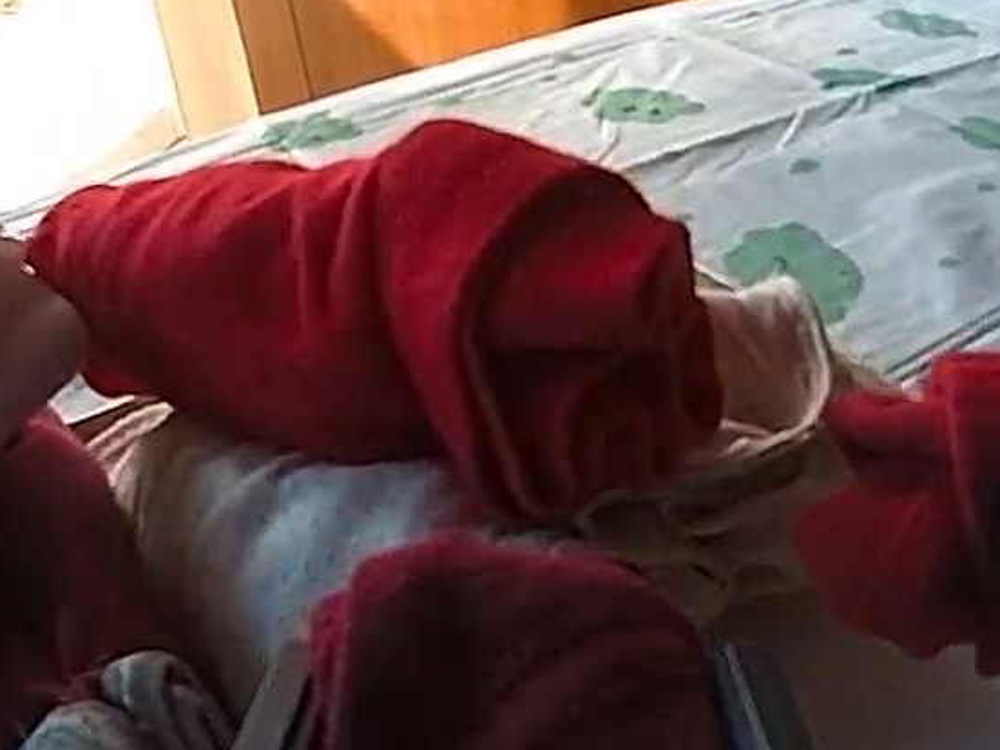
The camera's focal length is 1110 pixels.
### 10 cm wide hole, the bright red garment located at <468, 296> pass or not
Yep.

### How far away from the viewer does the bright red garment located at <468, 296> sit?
That's 16.7 cm.

